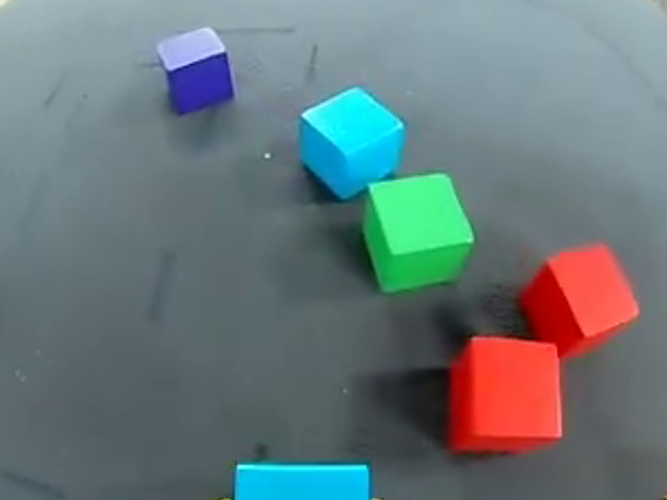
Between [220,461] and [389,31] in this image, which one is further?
[389,31]

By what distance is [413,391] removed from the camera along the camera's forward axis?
0.154m

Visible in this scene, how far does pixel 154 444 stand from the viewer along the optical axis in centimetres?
14.1

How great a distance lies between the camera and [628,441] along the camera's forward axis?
0.470 feet

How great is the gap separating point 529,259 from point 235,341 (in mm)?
124

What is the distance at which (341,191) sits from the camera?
19.1 cm

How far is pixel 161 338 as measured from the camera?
16.2 centimetres

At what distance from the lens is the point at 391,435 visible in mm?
146

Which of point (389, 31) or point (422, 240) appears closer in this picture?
point (422, 240)

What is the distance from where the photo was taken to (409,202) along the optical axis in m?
0.159

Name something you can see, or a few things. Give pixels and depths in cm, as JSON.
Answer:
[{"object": "green cube", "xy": [415, 226], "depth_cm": 15.3}, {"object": "red cubes", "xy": [510, 395], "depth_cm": 12.4}]

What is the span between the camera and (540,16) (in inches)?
11.71

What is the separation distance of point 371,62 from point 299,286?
14.7cm

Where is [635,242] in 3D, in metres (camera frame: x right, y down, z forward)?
(0.147, -0.010, 0.192)

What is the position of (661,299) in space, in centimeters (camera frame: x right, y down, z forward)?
(15.4, 1.5, 17.6)

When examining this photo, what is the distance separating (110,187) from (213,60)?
0.258 ft

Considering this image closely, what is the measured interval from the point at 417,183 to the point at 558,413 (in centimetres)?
9.1

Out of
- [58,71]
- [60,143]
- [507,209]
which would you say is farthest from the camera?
[58,71]
